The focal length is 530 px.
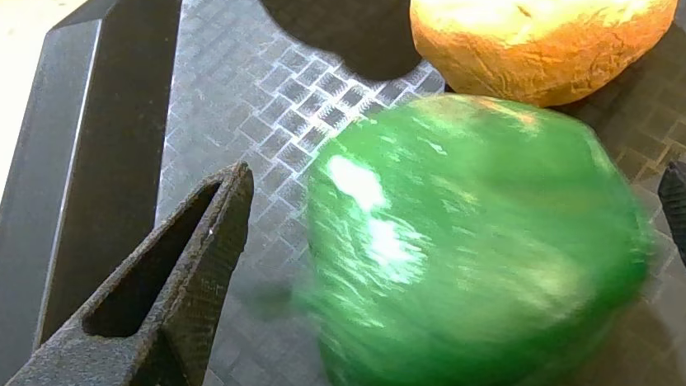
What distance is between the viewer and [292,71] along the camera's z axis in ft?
0.721

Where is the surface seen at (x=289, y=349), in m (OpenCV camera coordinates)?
(-0.016, 0.049, 0.170)

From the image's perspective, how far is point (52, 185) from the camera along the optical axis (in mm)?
190

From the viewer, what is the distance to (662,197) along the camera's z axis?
110 mm

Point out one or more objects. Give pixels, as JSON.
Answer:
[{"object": "tray", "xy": [90, 127]}]

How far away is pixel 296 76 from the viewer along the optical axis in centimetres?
21.8

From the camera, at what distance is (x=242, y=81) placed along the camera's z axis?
224mm

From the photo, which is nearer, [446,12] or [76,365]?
[76,365]

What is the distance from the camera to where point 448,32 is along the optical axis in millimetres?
151

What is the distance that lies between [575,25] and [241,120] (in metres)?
0.128

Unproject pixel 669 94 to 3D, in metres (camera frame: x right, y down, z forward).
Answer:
(0.113, -0.034, 0.172)

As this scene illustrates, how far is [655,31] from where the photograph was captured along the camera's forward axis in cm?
15.1

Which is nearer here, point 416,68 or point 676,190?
point 676,190

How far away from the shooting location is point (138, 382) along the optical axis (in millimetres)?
73

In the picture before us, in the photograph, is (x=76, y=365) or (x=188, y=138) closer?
(x=76, y=365)

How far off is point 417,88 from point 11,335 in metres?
0.151

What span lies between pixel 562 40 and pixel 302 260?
0.350 feet

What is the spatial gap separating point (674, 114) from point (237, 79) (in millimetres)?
166
